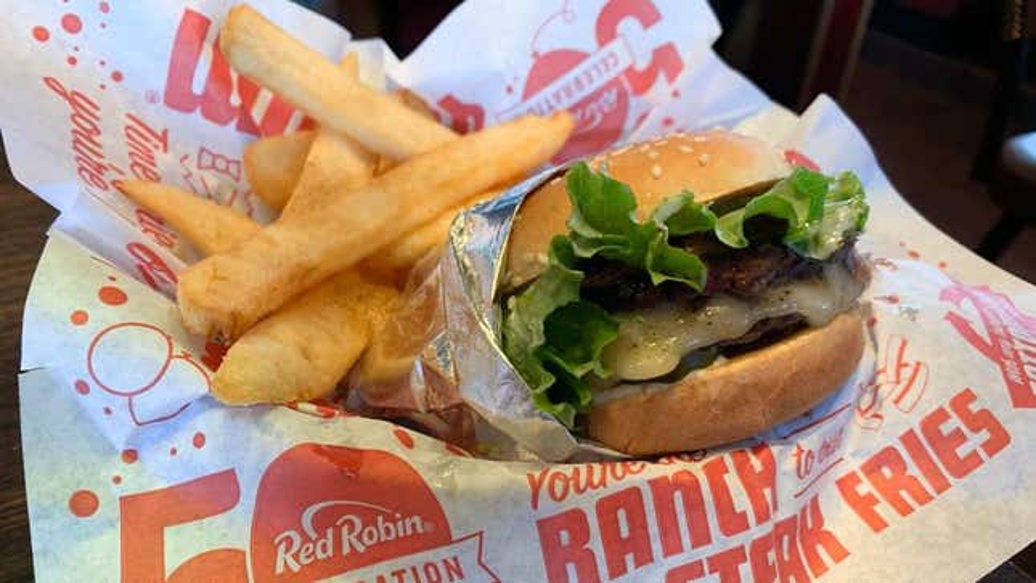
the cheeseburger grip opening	10.0 centimetres
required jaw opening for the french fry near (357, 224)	1.8 centimetres
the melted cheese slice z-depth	34.8 centimetres
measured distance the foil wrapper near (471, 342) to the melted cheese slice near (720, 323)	7.0 centimetres
